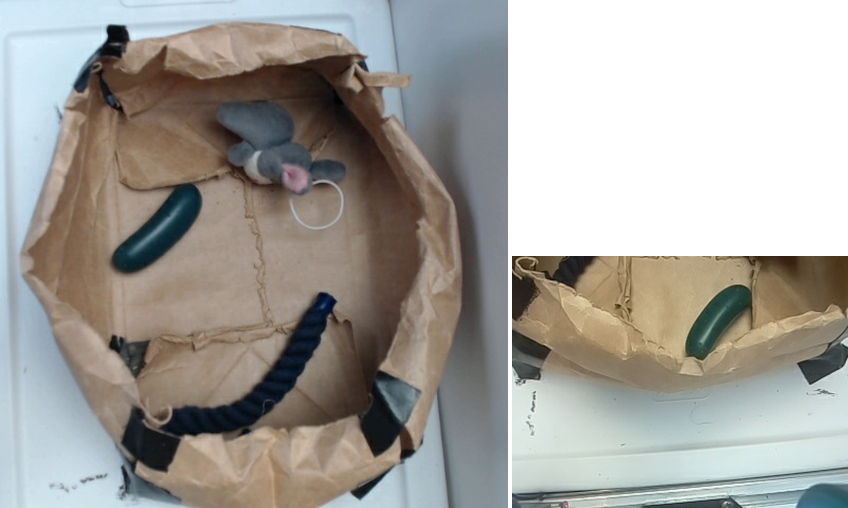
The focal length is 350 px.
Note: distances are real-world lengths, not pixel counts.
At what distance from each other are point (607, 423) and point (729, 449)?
9.9cm

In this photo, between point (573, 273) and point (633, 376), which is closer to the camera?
point (633, 376)

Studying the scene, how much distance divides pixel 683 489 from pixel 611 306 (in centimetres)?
15.7

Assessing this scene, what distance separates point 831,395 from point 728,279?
4.99 inches

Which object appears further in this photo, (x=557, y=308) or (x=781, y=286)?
(x=781, y=286)

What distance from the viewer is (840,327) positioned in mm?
181

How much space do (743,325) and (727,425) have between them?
8.1 cm

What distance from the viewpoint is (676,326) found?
289 mm

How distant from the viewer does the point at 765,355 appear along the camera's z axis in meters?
0.172

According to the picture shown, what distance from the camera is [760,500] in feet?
0.904

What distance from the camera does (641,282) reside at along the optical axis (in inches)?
11.45

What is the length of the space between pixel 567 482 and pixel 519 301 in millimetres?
158

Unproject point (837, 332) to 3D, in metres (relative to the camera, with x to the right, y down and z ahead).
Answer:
(0.082, -0.026, 0.187)

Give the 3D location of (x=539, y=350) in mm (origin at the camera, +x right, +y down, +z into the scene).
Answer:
(-85, -20, 208)

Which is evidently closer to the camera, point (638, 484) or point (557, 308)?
point (557, 308)

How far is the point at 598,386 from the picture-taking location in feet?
0.917

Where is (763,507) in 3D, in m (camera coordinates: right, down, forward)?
(0.066, 0.098, 0.275)

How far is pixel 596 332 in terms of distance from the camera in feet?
0.534

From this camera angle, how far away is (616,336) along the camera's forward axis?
0.160 metres

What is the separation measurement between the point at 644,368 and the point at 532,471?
0.533 feet

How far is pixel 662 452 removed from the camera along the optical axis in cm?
27.7
